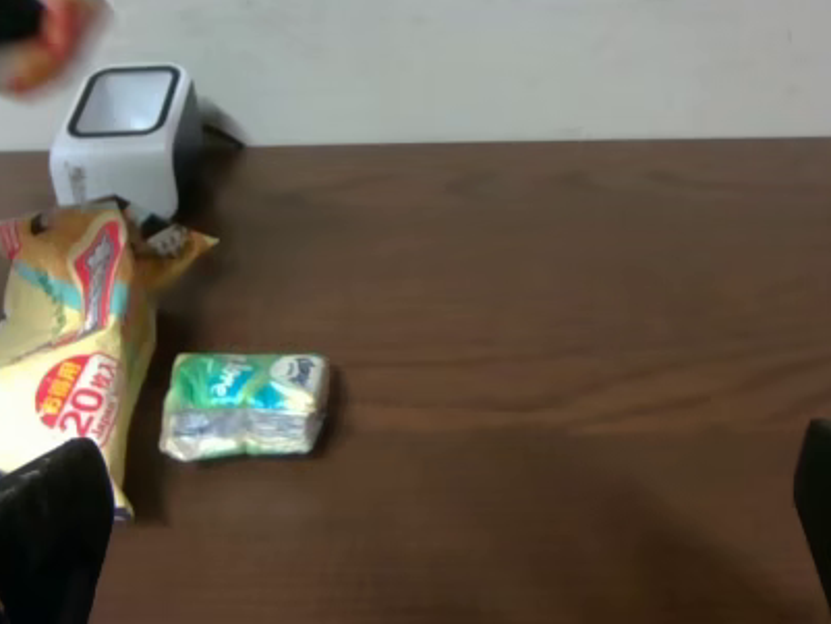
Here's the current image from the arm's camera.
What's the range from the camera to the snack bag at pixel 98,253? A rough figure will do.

34 centimeters

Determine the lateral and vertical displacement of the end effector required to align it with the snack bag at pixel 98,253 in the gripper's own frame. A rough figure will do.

left: 18 centimeters, then down: 7 centimeters

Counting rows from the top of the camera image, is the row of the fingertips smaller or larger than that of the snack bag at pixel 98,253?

larger

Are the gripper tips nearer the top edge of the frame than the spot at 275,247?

no

